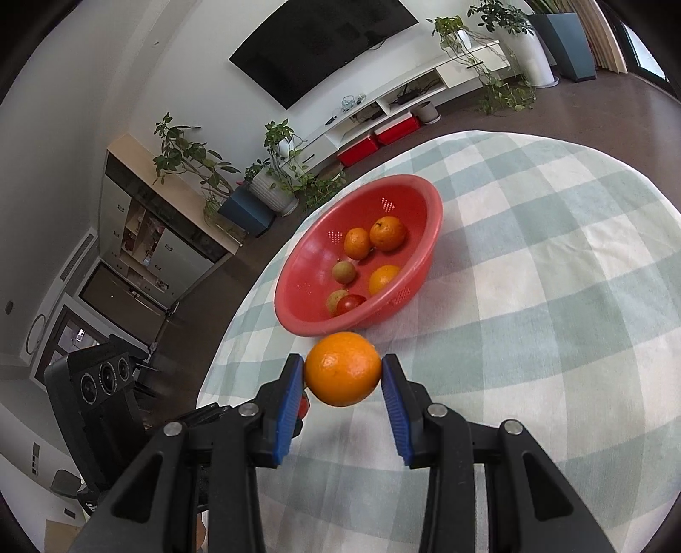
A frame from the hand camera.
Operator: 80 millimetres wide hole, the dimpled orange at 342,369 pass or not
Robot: Yes
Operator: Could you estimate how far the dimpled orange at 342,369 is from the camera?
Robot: Approx. 109 millimetres
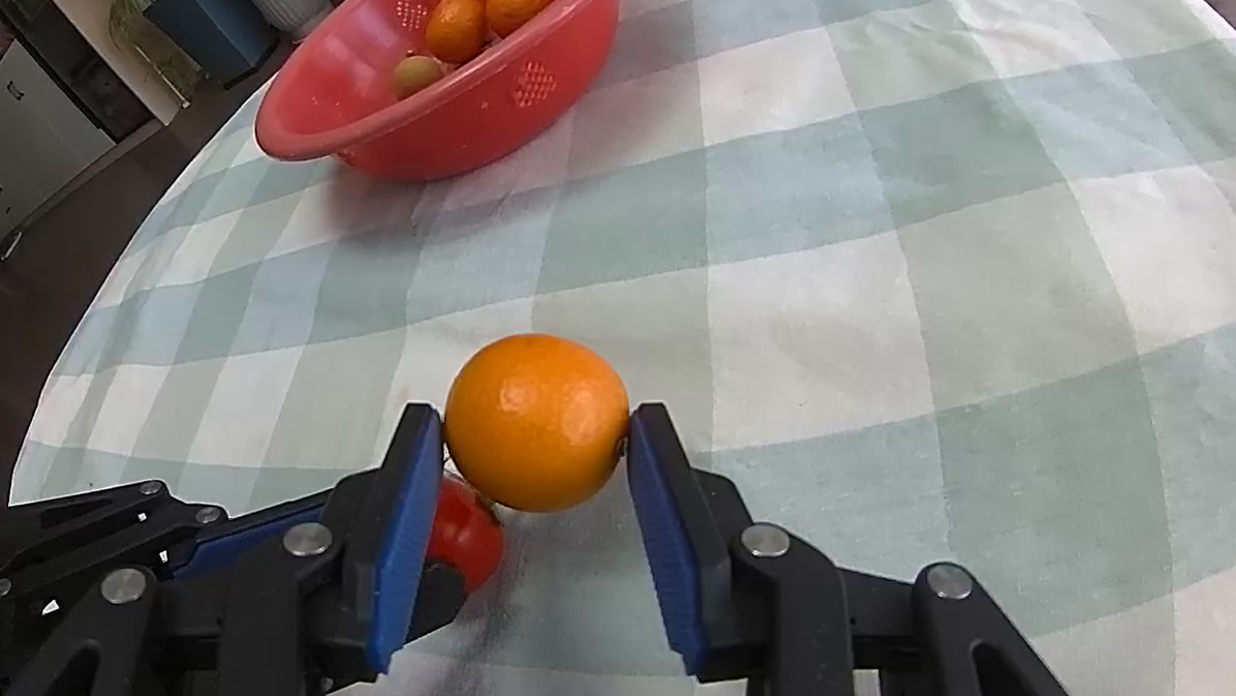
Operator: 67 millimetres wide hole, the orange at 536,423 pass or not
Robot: Yes
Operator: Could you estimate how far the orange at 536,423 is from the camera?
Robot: Approx. 113 millimetres
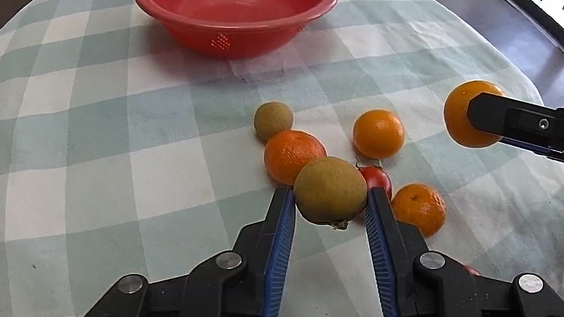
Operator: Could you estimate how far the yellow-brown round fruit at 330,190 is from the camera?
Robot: Approx. 115 millimetres
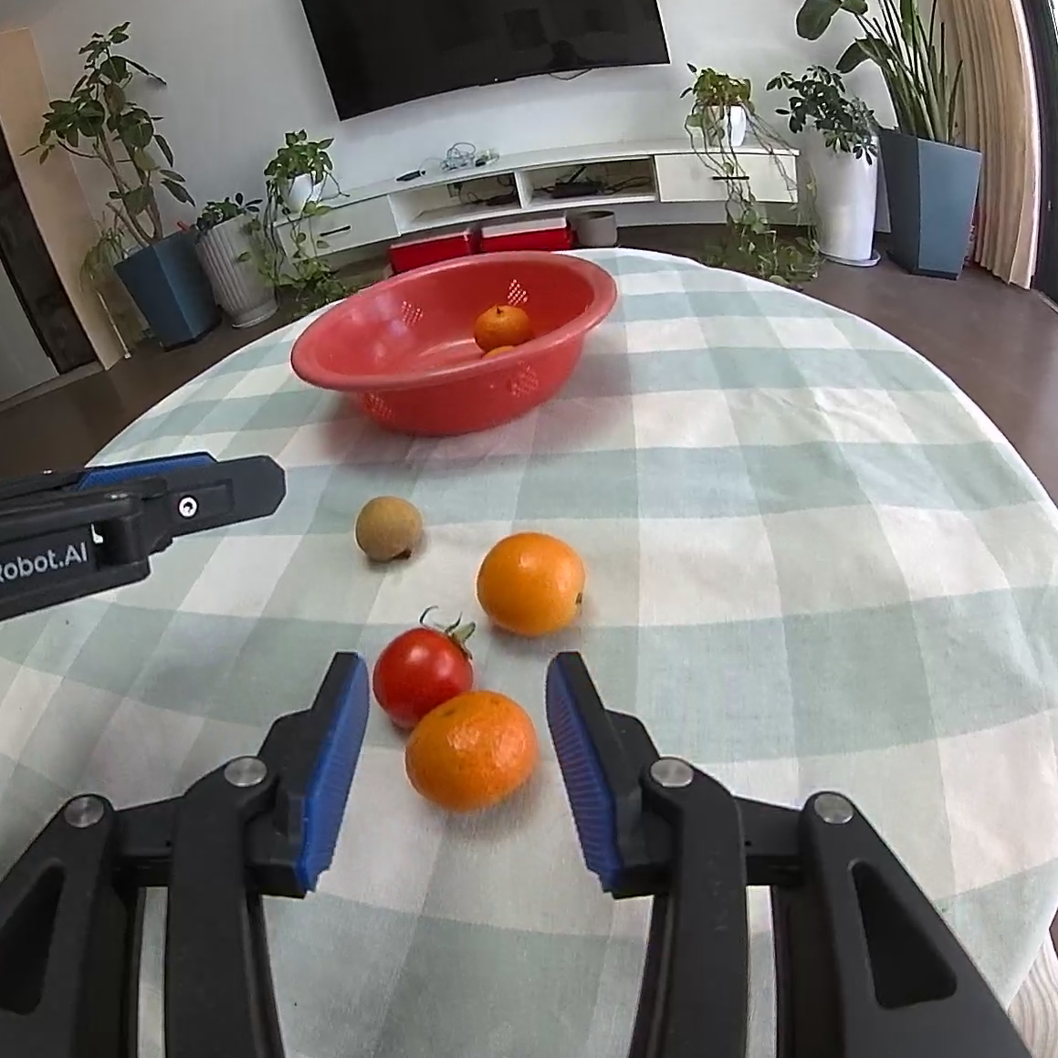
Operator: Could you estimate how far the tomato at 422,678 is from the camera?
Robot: Approx. 168 millimetres
